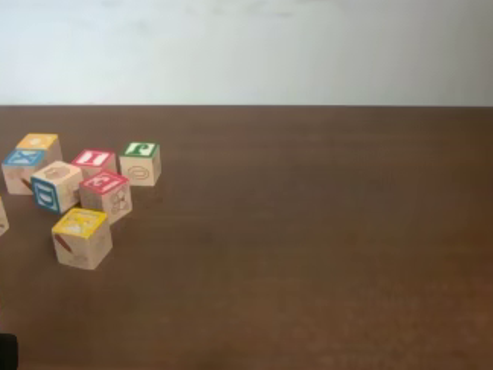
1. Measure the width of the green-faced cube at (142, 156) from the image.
3.5 centimetres
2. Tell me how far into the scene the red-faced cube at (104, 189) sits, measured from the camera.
39.5 centimetres
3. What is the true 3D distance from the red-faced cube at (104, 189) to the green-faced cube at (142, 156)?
6.1 centimetres
